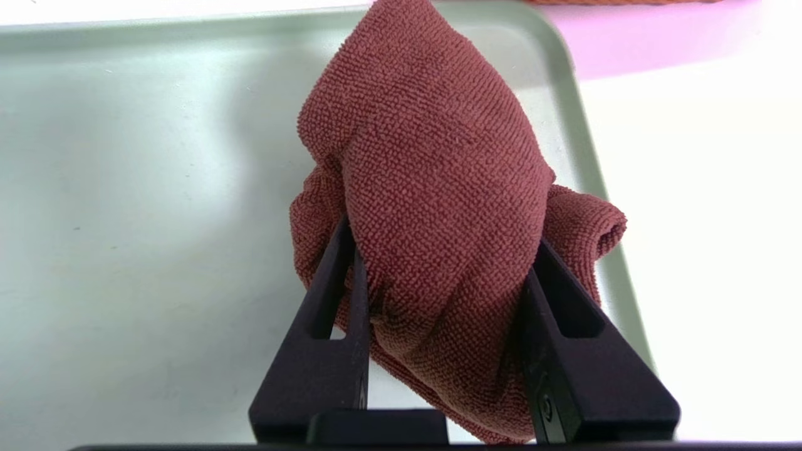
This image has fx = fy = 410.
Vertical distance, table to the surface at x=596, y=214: 8.1 centimetres
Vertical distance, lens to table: 17.4 centimetres
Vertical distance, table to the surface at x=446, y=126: 8.6 centimetres
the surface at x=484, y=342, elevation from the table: 8.4 centimetres
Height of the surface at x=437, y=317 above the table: 8.1 centimetres
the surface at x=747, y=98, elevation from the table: 0.0 centimetres
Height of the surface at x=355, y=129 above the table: 7.5 centimetres
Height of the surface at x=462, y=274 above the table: 8.6 centimetres
